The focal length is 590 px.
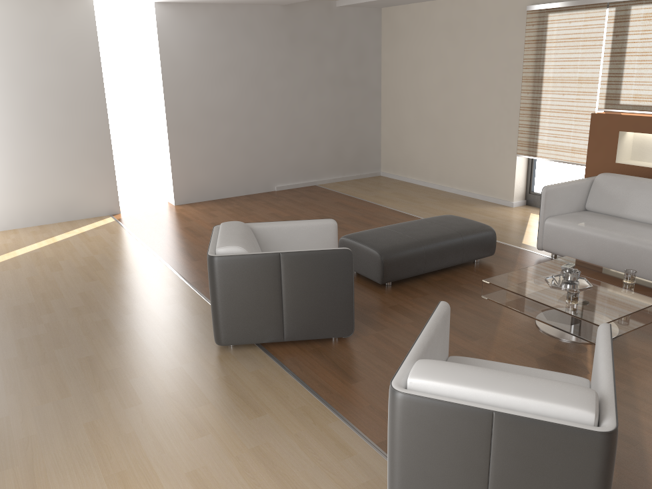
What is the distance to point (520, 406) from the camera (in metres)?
1.99

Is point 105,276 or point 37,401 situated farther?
point 105,276

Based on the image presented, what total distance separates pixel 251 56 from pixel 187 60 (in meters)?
0.89

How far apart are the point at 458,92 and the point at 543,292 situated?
4519 mm

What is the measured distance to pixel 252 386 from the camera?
341cm

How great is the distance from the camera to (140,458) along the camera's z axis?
281 centimetres

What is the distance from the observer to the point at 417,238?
495 centimetres

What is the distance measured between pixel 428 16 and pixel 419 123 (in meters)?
1.44

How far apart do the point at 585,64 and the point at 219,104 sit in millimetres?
4421

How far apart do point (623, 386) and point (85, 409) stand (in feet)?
9.78

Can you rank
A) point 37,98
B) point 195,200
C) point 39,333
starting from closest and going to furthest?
1. point 39,333
2. point 37,98
3. point 195,200

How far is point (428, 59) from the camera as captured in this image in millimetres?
8114

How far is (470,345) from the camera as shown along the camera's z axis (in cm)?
384

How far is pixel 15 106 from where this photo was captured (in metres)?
6.57

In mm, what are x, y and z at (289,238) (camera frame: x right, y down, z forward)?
(-269, -47, 4362)

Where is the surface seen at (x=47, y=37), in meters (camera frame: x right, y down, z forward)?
(-3.11, -2.31, 6.57)

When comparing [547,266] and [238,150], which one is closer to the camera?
[547,266]

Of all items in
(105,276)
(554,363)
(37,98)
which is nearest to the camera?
(554,363)

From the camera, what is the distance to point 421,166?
8.63m

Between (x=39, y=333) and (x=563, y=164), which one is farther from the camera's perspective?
(x=563, y=164)

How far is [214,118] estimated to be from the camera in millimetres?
7814

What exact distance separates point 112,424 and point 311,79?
6.34 metres

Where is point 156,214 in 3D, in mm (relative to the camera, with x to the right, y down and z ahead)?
(-2117, -370, 7357)
